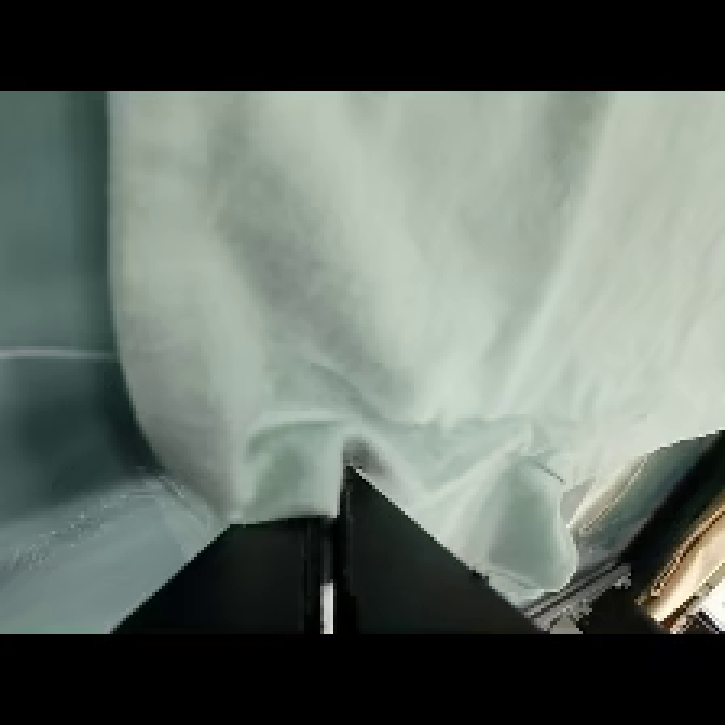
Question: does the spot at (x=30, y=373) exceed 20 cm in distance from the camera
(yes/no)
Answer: no

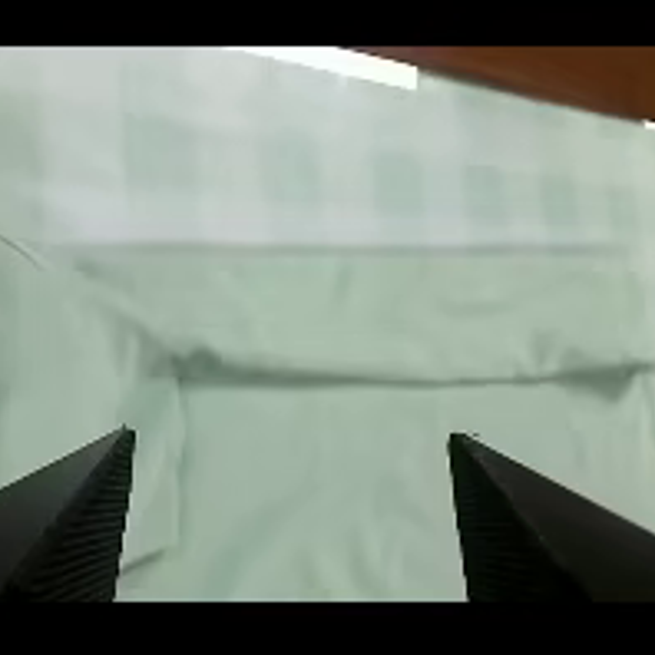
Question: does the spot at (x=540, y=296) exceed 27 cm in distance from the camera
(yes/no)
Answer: yes

